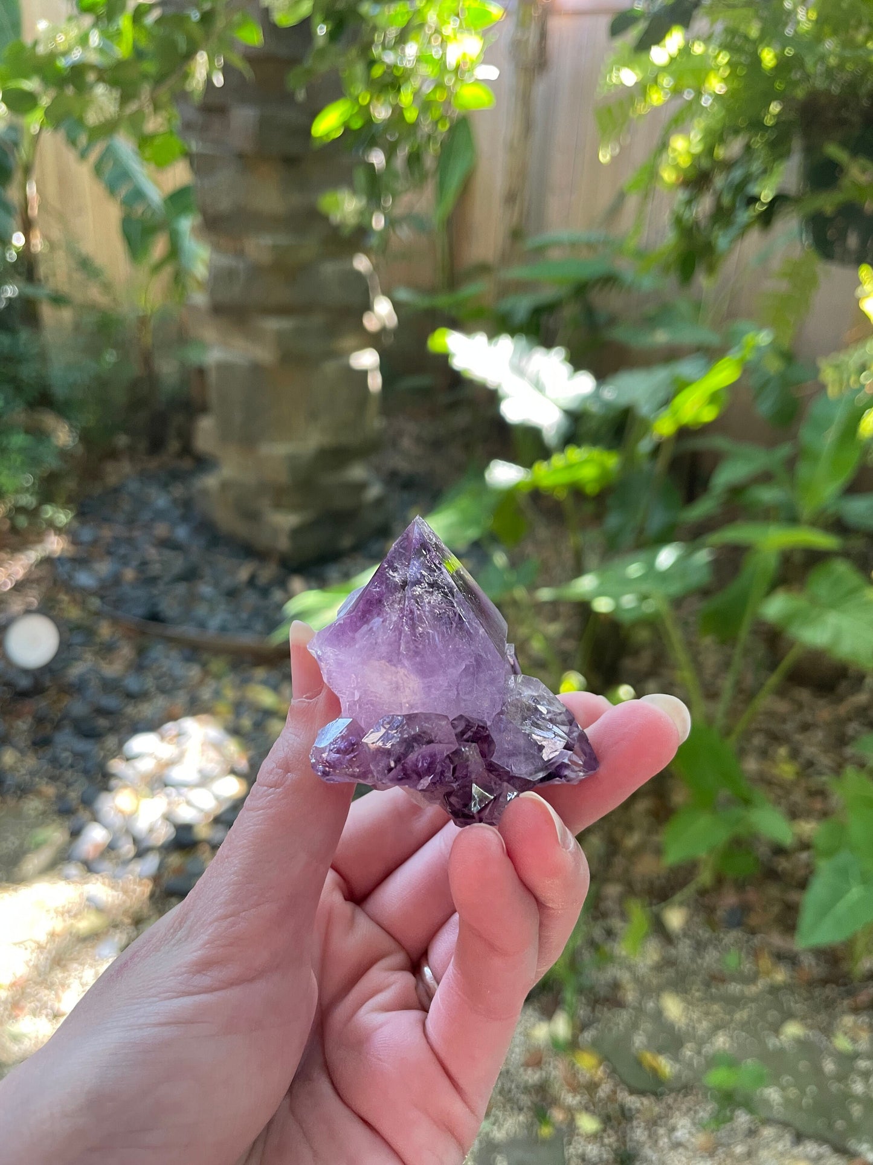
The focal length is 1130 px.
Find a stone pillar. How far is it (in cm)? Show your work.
Position in the image: (281, 320)
Edges: (267, 22), (304, 558)
Apparent size = √((304 − 267)² + (558 − 22)²) = 537 px
Actual size ≈ 100.8 cm
Distance = focal length × actual size ÷ apparent size = 1130 × 100.8 ÷ 537 = 212.1 cm
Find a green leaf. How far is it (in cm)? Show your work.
Position in the image: (639, 581)
Edges: (539, 598), (709, 565)
Apparent size = √((709 − 539)² + (598 − 565)²) = 173 px
Actual size ≈ 22.5 cm
Distance = focal length × actual size ÷ apparent size = 1130 × 22.5 ÷ 173 = 147.0 cm
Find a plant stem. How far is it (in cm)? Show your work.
Position in the image: (740, 644)
Edges: (718, 731), (763, 560)
Apparent size = √((763 − 718)² + (731 − 560)²) = 177 px
Actual size ≈ 25.6 cm
Distance = focal length × actual size ÷ apparent size = 1130 × 25.6 ÷ 177 = 163.4 cm
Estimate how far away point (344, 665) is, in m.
0.926
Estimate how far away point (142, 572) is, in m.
2.231
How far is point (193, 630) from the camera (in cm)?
205.8
